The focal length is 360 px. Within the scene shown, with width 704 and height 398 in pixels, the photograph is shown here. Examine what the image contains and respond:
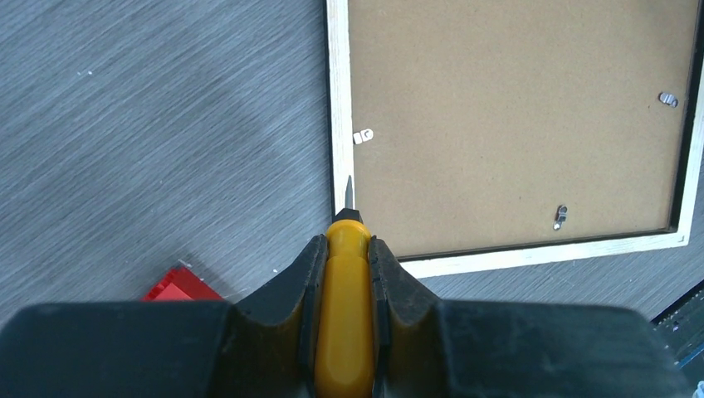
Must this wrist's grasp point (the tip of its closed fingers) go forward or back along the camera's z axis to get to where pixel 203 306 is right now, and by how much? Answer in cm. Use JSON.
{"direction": "back", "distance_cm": 11.6}

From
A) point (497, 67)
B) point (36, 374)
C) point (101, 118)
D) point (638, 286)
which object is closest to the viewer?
point (36, 374)

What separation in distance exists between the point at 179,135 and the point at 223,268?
0.10 meters

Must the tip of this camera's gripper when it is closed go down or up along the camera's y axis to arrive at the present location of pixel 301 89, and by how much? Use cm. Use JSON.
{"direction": "up", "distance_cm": 10.0}

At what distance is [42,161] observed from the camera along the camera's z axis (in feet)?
0.79

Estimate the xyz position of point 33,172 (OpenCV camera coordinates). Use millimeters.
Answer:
(-215, -20, 240)

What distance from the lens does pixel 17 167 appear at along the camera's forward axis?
0.24m

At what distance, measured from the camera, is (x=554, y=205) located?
31.4cm

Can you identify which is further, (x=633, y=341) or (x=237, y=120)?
(x=237, y=120)

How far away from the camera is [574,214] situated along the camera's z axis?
320mm

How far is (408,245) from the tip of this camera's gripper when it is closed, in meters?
0.15

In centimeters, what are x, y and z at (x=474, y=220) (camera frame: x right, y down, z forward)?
(10.3, 1.6, 30.1)

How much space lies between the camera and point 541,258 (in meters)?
0.32

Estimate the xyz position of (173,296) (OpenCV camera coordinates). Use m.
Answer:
(-0.121, 0.065, 0.243)

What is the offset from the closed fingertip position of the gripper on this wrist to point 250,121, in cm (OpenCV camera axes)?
(-7.1, -7.6, 11.2)

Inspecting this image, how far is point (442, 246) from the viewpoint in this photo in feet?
0.99

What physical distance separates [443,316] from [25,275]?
32.6cm

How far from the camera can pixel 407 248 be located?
295 mm

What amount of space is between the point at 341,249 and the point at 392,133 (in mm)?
173

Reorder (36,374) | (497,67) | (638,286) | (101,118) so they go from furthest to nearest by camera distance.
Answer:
(638,286) → (497,67) → (101,118) → (36,374)

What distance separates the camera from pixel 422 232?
29.5 cm

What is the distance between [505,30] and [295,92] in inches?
6.69

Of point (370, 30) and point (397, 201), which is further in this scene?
point (397, 201)

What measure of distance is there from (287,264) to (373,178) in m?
0.10

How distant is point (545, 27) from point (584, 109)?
0.251 feet

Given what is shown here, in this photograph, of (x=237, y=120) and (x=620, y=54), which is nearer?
(x=237, y=120)

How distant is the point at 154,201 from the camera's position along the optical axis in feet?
0.85
